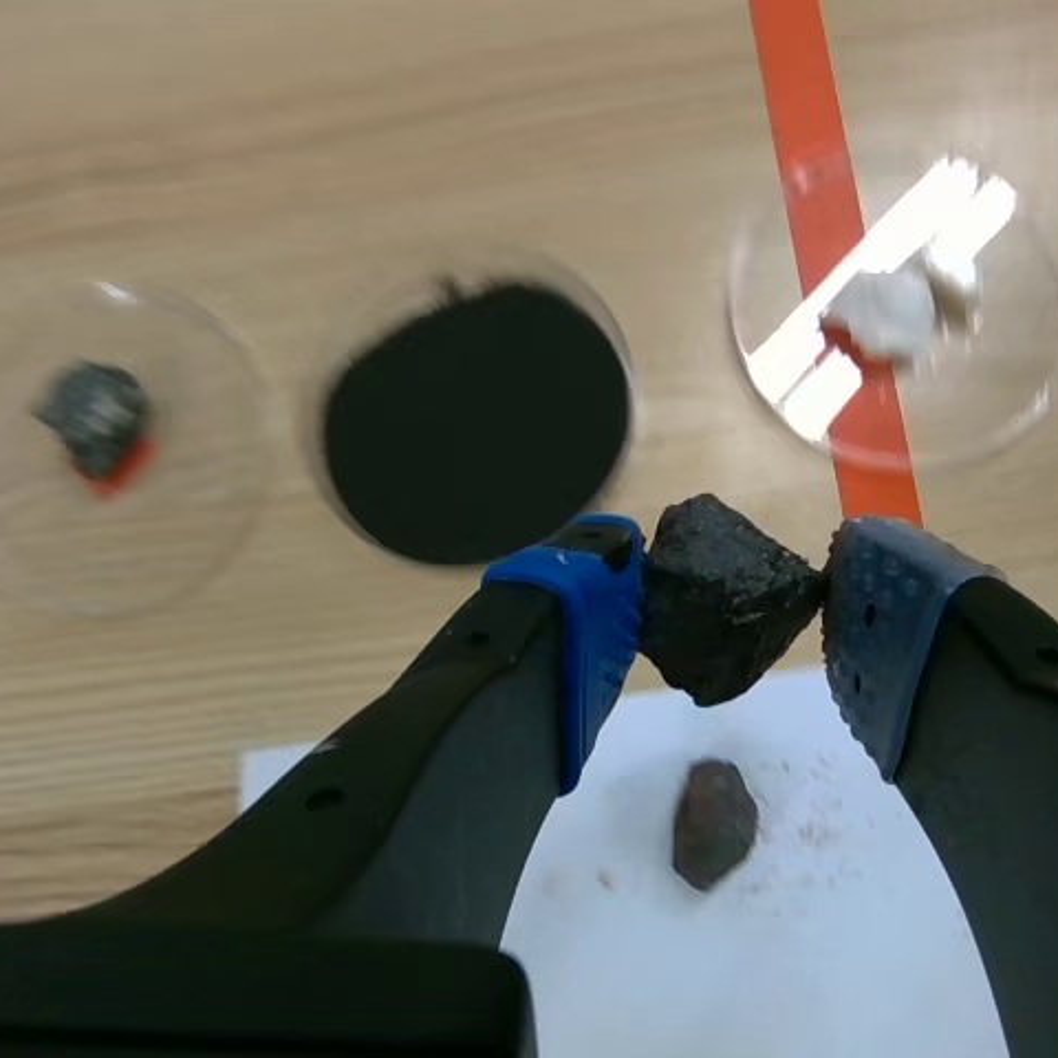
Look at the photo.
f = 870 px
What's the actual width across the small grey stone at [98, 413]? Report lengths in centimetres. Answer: ~2.4 cm
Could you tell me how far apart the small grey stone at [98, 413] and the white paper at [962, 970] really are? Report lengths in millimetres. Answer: ~254 mm
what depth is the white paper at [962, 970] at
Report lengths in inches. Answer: ~8.1 in
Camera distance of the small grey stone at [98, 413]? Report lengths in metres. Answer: ~0.218 m
